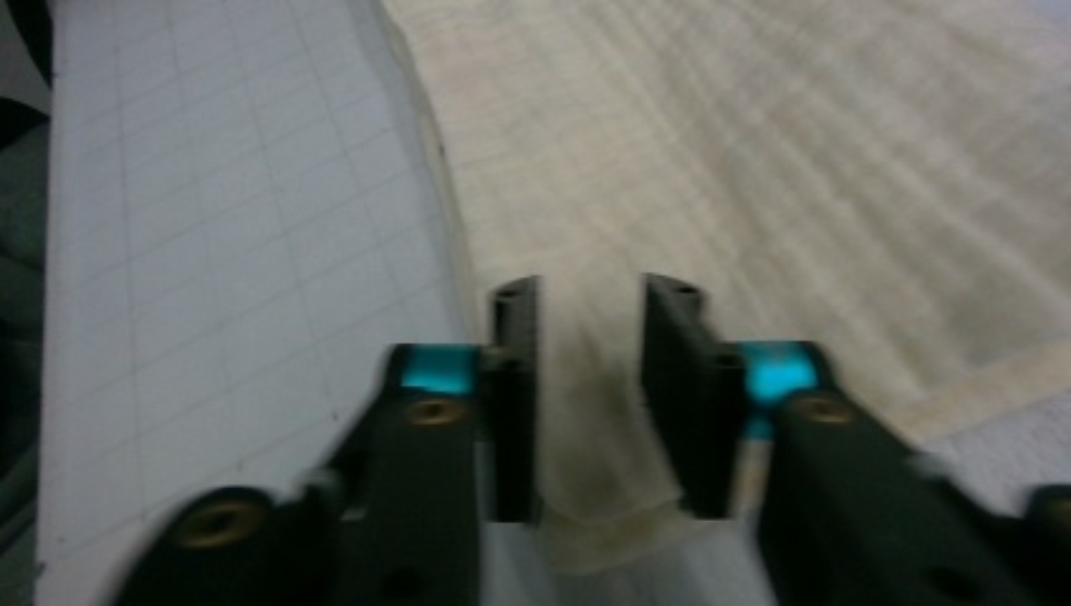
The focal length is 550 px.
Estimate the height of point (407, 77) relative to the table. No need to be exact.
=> About 0.00m.
